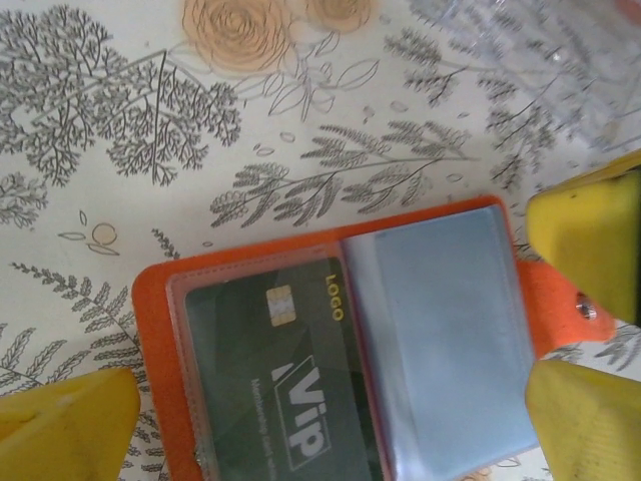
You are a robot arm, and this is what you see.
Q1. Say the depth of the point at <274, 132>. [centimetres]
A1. approximately 14.6cm

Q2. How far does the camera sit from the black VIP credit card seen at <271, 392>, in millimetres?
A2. approximately 114mm

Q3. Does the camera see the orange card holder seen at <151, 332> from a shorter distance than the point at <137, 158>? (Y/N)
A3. Y

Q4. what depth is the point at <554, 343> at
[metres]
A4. approximately 0.161m

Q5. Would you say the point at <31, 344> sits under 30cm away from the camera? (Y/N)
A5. Y

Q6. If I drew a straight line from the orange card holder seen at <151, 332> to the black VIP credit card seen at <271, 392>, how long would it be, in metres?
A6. approximately 0.039m

